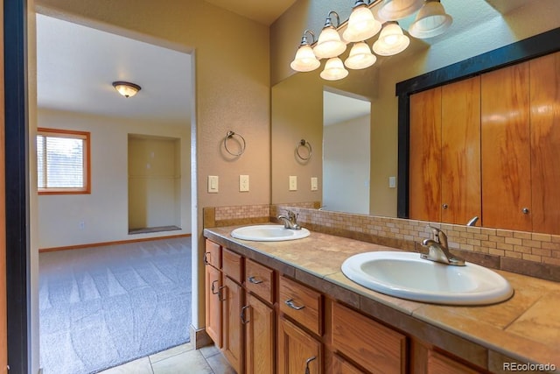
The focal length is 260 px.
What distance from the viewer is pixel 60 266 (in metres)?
3.55

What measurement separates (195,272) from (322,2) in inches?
75.5

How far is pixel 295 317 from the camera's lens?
3.32ft

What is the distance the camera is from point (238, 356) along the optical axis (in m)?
1.40

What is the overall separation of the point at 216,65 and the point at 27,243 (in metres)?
1.44

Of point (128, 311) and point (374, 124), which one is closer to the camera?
point (374, 124)

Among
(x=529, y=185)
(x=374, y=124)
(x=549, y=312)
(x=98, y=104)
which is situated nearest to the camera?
(x=549, y=312)

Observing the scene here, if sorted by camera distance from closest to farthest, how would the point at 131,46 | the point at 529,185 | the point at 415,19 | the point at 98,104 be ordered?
the point at 529,185 → the point at 415,19 → the point at 131,46 → the point at 98,104

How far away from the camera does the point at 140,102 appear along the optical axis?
3.83 metres

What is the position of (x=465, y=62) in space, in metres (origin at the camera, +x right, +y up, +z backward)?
(0.74, 0.50, -1.06)

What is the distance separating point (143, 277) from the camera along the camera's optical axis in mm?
3141

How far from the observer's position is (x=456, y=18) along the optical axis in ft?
3.59

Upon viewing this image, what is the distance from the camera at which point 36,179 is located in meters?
1.31

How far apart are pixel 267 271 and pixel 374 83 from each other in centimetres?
113

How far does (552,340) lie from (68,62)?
11.7ft

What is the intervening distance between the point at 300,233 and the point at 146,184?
195 inches

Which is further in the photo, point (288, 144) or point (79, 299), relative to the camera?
point (79, 299)

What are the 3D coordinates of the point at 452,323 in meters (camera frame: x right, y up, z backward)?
(0.37, -0.29, -0.57)

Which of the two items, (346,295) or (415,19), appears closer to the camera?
(346,295)

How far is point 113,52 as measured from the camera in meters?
2.37

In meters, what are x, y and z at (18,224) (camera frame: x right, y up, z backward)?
(-1.07, -0.15, -1.08)

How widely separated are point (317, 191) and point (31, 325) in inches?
65.2

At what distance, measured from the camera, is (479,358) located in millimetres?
514
